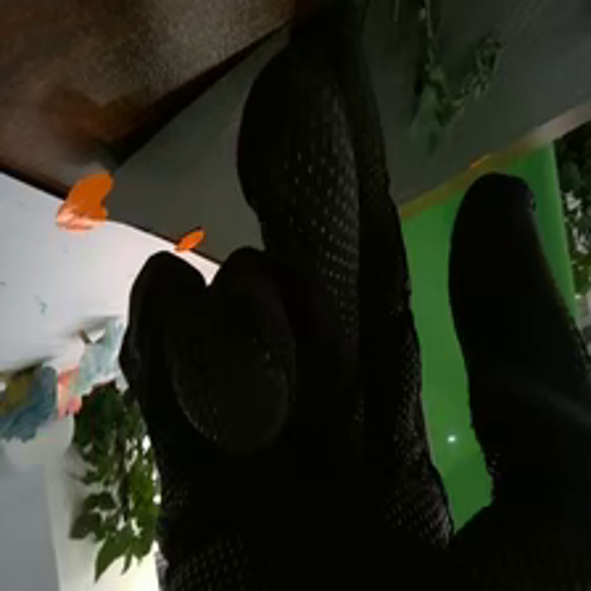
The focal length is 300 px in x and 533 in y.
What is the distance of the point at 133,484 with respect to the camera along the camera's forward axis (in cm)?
260.3

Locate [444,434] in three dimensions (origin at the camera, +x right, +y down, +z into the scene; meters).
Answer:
(0.636, 0.344, 1.289)

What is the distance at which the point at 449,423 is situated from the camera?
1.288 m

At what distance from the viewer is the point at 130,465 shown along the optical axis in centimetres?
259.9

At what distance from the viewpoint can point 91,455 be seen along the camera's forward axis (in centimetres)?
241.9

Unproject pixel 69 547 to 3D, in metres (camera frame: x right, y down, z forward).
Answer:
(-1.754, 1.098, 2.268)

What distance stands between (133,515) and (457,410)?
262.2 centimetres

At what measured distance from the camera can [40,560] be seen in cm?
220.1

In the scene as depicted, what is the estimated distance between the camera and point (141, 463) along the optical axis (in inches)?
105.14

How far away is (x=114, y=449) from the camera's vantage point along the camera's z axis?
2.487 meters

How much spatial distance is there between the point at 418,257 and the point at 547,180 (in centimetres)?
53.2

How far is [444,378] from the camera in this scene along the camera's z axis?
1.291m

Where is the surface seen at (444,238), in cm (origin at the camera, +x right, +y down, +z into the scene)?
(64.4, -13.5, 130.7)

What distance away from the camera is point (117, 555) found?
8.020 ft
